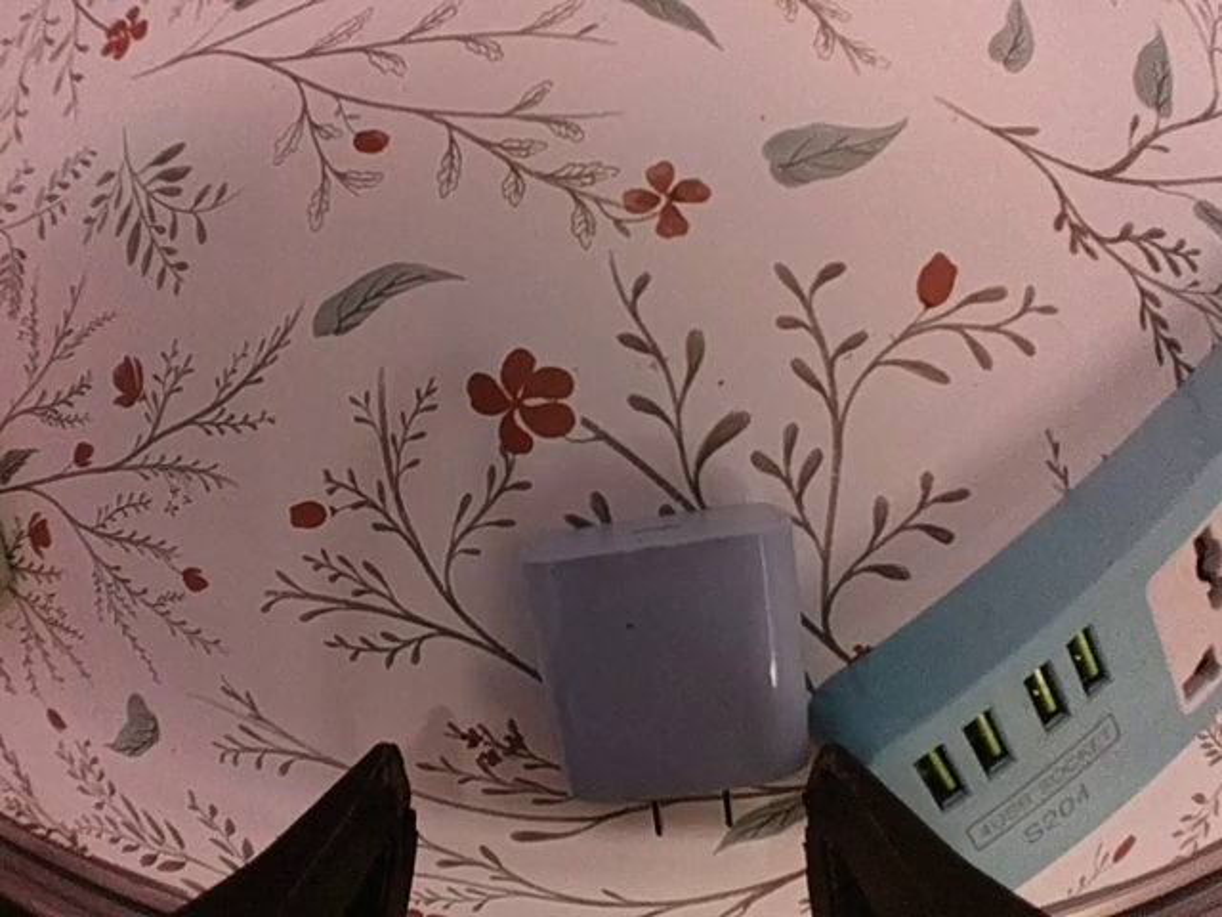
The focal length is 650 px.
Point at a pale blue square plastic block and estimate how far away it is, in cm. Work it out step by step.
Position in the image: (669, 619)
Edge pixels: (542, 675), (799, 637)
Size in pixels = √((799 − 542)² + (675 − 637)²) = 260 px
Real size ≈ 3.9 cm
Depth = focal length × real size ÷ size in pixels = 650 × 3.9 ÷ 260 = 9.8 cm
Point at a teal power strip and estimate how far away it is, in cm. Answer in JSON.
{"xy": [1024, 707], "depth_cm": 8.4}
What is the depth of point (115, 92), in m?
0.124
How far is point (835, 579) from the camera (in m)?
0.115
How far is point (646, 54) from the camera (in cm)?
11.4
